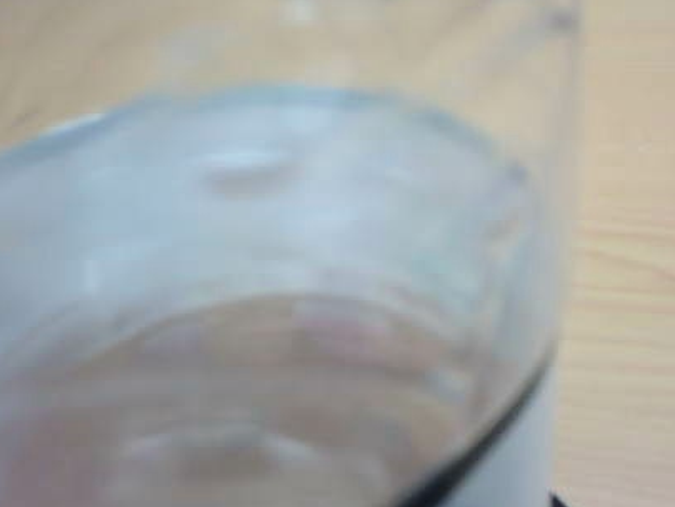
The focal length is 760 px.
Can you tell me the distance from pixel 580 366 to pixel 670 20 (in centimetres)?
26.2

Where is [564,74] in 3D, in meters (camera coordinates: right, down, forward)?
(0.110, -0.087, 0.369)

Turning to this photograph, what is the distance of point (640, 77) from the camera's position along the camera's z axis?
13.97 inches

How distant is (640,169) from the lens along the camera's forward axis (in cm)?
29.5

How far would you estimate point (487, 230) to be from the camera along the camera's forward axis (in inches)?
11.07

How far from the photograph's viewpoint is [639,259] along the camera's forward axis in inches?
9.96

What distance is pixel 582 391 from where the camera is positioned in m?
0.212

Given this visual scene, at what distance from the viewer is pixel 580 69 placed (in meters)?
0.369

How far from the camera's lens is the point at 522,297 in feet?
0.834

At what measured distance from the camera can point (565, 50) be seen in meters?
0.388

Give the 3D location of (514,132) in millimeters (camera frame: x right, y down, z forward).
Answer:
(77, -53, 331)

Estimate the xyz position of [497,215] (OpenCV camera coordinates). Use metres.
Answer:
(0.060, -0.014, 0.287)

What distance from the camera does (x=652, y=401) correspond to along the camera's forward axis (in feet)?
0.679

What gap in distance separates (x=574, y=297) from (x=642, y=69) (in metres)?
0.171
